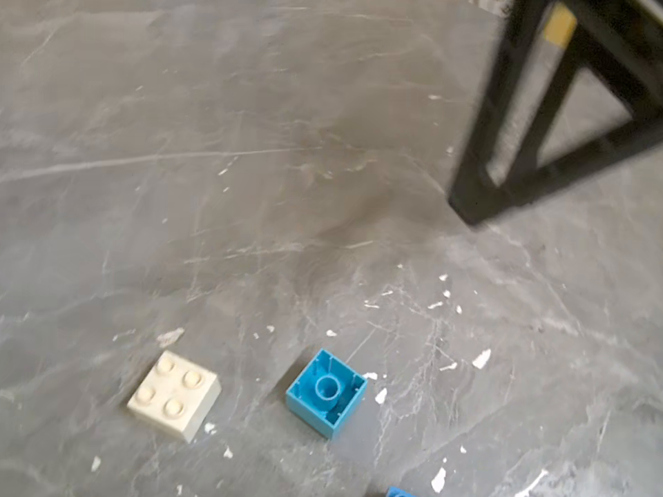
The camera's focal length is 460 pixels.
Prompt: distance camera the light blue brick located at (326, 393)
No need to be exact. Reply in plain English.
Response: Relative to the camera, the light blue brick located at (326, 393) sits at a depth of 25 cm.

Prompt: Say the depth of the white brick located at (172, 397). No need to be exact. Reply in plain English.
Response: In this image, the depth of the white brick located at (172, 397) is roughly 23 cm.

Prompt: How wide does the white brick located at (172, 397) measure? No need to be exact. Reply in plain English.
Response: The white brick located at (172, 397) has a width of 4 cm.

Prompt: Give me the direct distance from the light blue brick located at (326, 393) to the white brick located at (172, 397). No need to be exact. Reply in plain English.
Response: The vector from the light blue brick located at (326, 393) to the white brick located at (172, 397) has a length of 8 cm.

